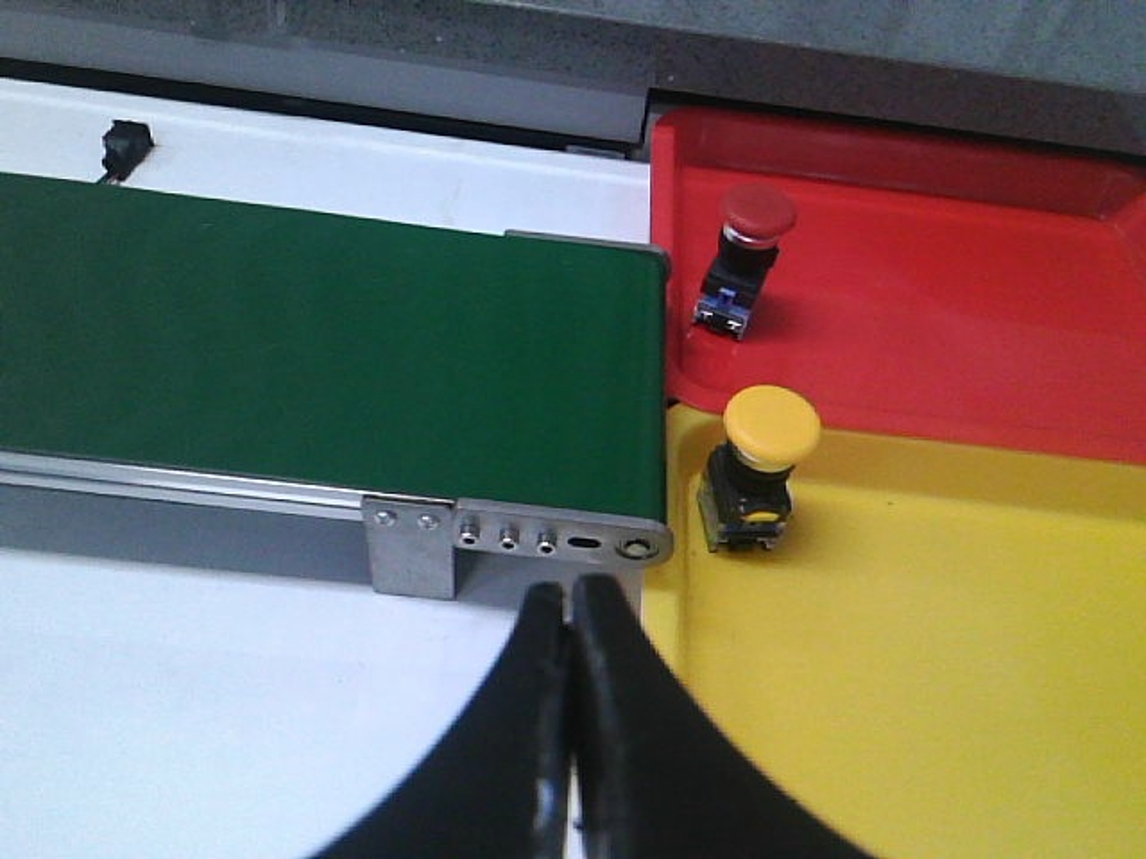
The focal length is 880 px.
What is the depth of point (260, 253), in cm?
38.8
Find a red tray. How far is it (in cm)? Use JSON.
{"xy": [953, 296], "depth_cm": 51.9}
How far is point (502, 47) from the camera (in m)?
0.521
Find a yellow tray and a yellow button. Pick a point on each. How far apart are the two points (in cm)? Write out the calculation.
Yellow tray: at (928, 663), depth: about 36.7 cm
Yellow button: at (770, 421), depth: about 34.5 cm
Offset in the image plane: about 12.2 cm
Depth offset = 36.7 - 34.5 = 2.2 cm
Distance = sqrt(offset in the image plane^2 + depth offset^2) = sqrt(12.2^2 + 2.2^2) = 12.4 cm
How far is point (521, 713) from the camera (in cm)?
8.0
